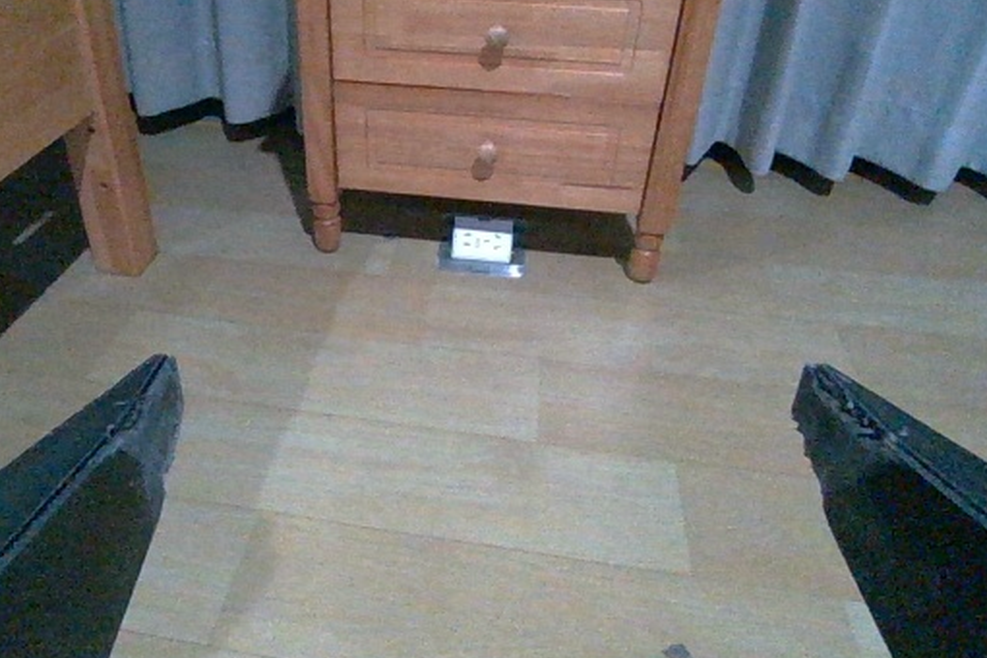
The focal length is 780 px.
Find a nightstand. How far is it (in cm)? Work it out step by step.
Position in the image: (508, 2)
Opposite edges: (300, 44), (706, 58)
Span in the image = √((706 - 300)² + (58 - 44)²) = 406 px
Physical span ≈ 44.6 cm
Depth = focal length × physical span / span in the image = 780 × 44.6 / 406 = 85.7 cm
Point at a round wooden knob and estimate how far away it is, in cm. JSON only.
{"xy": [486, 157], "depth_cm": 93.1}
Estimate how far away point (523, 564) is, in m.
0.65
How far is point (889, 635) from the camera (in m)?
0.08
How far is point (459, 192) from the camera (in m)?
0.97
